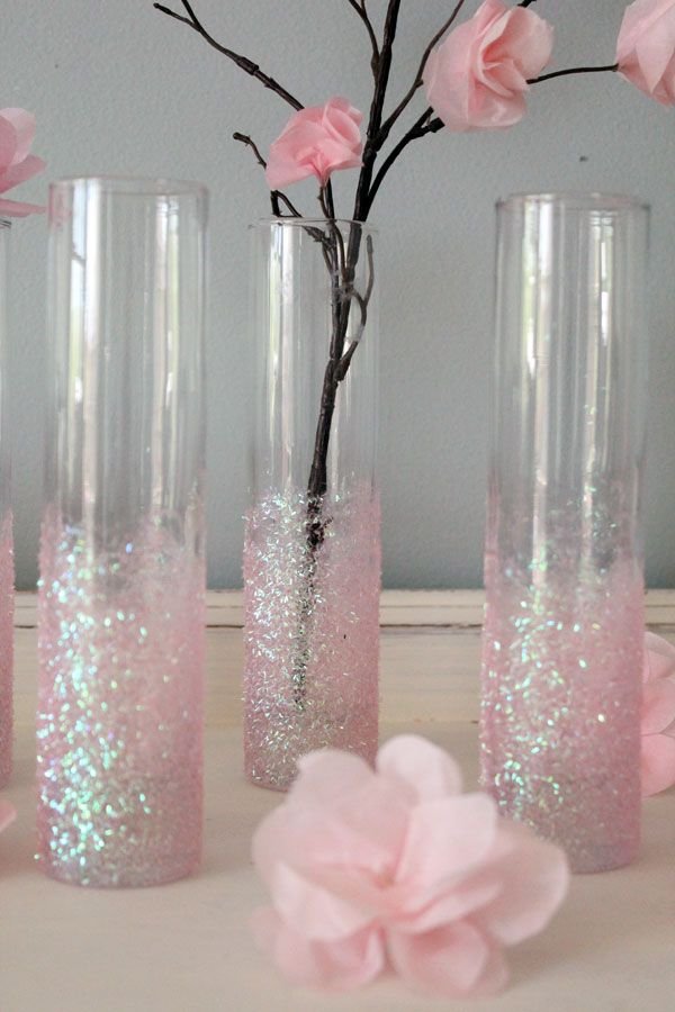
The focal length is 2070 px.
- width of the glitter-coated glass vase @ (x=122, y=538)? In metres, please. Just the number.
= 0.044
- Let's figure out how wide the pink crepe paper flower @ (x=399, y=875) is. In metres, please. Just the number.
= 0.080
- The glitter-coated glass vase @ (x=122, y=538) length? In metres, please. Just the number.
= 0.197
